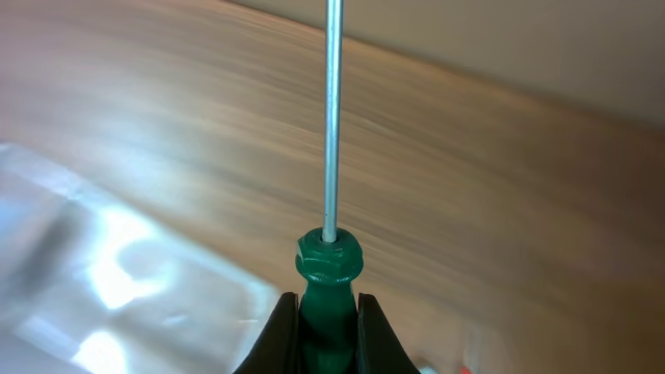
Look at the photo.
how far away is pixel (x=178, y=193) from the camera in this shot
a. 18.9 cm
b. 40.0 cm
b

What is the depth value of pixel (x=430, y=103)?
a. 42.9 cm
b. 22.7 cm
c. 12.0 cm
a

Guess how far pixel (x=16, y=135) is from the lens.
a. 12.2 cm
b. 41.2 cm
c. 18.3 cm
d. 27.4 cm
b

Tell me how far it is between pixel (x=370, y=51) and pixel (x=178, y=193).
a. 30.3 cm
b. 13.3 cm
c. 20.1 cm
d. 8.8 cm
a

